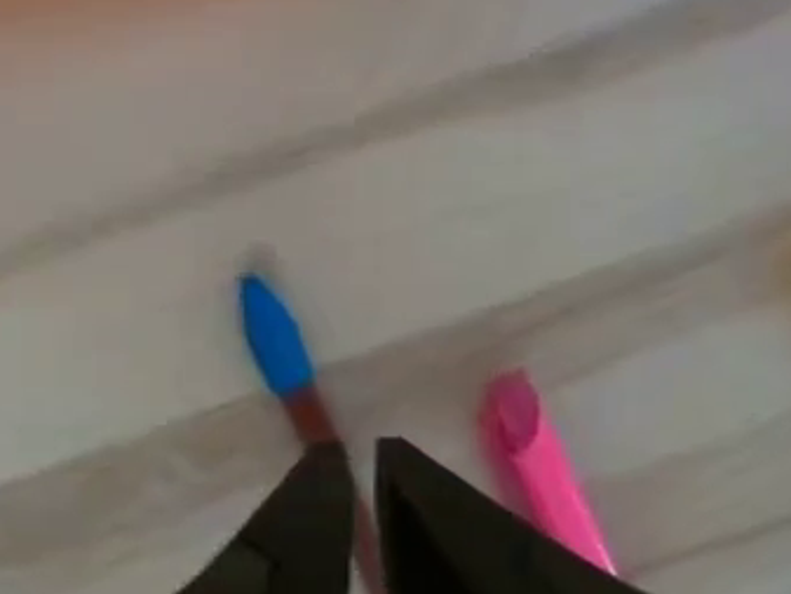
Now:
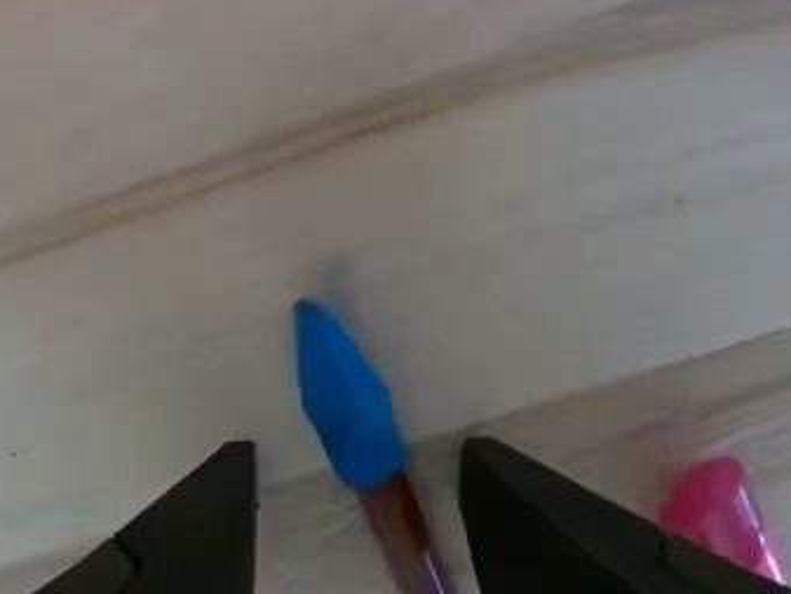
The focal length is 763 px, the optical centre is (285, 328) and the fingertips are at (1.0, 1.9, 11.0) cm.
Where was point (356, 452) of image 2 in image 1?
[281, 372]
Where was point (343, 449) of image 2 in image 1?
[273, 371]
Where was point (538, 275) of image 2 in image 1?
[396, 255]
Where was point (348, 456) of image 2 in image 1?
[275, 375]
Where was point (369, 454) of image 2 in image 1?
[289, 373]
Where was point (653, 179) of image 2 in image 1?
[461, 196]
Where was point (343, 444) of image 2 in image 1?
[273, 368]
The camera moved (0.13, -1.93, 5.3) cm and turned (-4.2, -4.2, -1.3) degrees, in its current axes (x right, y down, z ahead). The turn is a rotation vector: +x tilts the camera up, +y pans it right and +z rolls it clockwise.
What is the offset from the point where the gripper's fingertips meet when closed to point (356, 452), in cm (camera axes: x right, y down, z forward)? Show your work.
Same point in image 1: (281, 372)
Lens distortion: small
Without the rotation = (281, 372) rotated by (4.2, 4.2, 1.3) degrees = (337, 317)
Disparity in y = 317 − 452 = -135 px
Pixels from centre = 317 − 328 = -11 px
Depth = (focal length × move down − pixels from centre × move ahead) / disparity = (763 × (-1.93) − (-11) × 5.3) / (-135) = (-1472.59 − (-58.3)) / (-135) = -1414.29 / (-135) = 10.5 cm
Right of the camera = (x − centre x) × depth / focal length = (356 − 285) × 10.5 / 763 = 1.0 cm
Down from the camera = (y − centre y) × depth / focal length = (452 − 328) × 10.5 / 763 = 1.7 cm
Offset = (right, down, depth) − fingertips = (1.0, 1.7, 10.5) − (1.0, 1.9, 11.0) = (0.0, -0.2, -0.5) cm
Between the fingers? yes
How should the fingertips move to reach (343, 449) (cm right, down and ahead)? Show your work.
Same point in image 1: (273, 371)
Lens distortion: small
Without the rotation = (273, 371) rotated by (4.2, 4.2, 1.3) degrees = (329, 315)
Disparity in y = 315 − 449 = -134 px
Pixels from centre = 315 − 328 = -13 px
Depth = (focal length × move down − pixels from centre × move ahead) / disparity = (763 × (-1.93) − (-13) × 5.3) / (-134) = (-1472.59 − (-68.9)) / (-134) = -1403.69 / (-134) = 10.5 cm
Right of the camera = (x − centre x) × depth / focal length = (343 − 285) × 10.5 / 763 = 0.8 cm
Down from the camera = (y − centre y) × depth / focal length = (449 − 328) × 10.5 / 763 = 1.7 cm
Offset = (right, down, depth) − fingertips = (0.8, 1.7, 10.5) − (1.0, 1.9, 11.0) = (-0.2, -0.2, -0.5) cm
Between the fingers? yes
